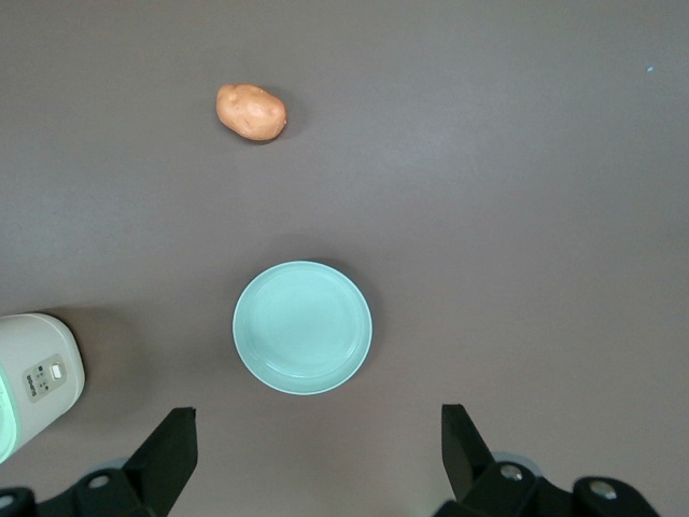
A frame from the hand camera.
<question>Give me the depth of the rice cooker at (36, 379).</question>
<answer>The camera is separated from the rice cooker at (36, 379) by 523 millimetres.</answer>
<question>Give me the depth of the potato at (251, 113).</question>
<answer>The camera is separated from the potato at (251, 113) by 530 millimetres.</answer>
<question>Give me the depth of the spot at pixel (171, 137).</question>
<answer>The camera is separated from the spot at pixel (171, 137) by 584 millimetres.</answer>
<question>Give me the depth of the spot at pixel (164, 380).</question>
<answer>The camera is separated from the spot at pixel (164, 380) by 635 millimetres.</answer>
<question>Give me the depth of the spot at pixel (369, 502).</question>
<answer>The camera is separated from the spot at pixel (369, 502) by 665 millimetres.</answer>
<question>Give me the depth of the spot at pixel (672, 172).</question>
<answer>The camera is separated from the spot at pixel (672, 172) by 590 millimetres.</answer>
